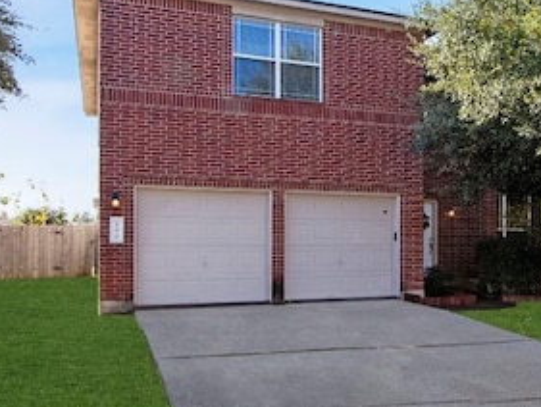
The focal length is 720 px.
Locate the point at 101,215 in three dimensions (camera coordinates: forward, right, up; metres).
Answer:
(12.45, -2.78, -0.16)

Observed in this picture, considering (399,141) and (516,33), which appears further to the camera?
(399,141)

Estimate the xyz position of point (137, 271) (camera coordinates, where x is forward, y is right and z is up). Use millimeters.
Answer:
(12646, -2199, -1104)

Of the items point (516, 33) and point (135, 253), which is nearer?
point (516, 33)

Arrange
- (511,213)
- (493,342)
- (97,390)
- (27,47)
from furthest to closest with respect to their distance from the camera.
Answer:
(511,213) > (27,47) > (493,342) > (97,390)

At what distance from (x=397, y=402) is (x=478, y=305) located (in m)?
7.45

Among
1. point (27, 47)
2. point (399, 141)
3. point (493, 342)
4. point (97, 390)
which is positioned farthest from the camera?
point (399, 141)

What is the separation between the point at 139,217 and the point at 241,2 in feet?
13.7

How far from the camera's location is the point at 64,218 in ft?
109

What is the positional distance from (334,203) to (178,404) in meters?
7.47

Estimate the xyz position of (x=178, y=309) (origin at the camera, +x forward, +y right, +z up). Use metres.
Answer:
(12.58, -1.51, -1.75)

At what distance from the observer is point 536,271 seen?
15427 mm

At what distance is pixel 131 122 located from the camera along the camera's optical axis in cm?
1236

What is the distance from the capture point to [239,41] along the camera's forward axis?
13.1m

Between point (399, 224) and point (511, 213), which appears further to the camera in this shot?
point (511, 213)

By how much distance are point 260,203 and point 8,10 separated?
5.23 metres

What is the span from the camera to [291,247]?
532 inches

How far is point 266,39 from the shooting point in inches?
522

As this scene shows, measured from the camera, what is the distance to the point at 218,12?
1282 centimetres

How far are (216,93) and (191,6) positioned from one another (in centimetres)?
158

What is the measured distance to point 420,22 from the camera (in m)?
11.9

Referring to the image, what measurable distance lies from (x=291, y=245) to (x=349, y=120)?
8.55ft

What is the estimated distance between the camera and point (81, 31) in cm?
1498
